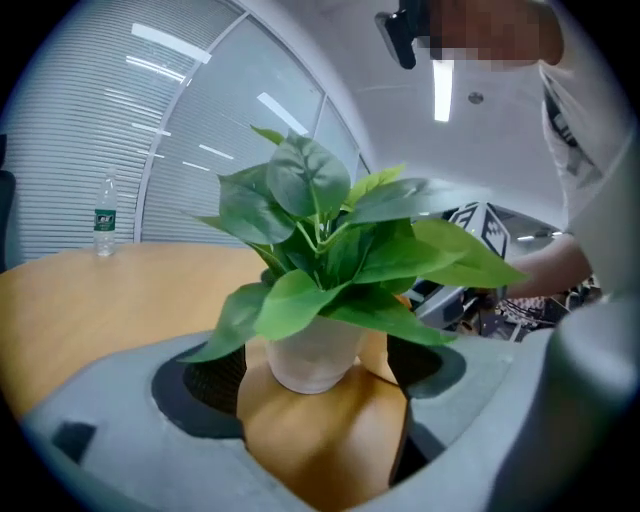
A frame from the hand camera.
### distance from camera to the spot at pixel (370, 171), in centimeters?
286.0 cm or so.

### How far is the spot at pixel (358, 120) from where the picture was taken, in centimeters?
Looks like 196.8 cm.

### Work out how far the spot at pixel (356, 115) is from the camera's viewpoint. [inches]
Looks like 73.8 in.

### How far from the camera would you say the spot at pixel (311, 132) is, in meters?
Its depth is about 1.233 m.

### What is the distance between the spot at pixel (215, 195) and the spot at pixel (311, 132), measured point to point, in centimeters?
Around 110.2 cm, point to point.

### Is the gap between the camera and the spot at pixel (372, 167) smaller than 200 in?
Yes

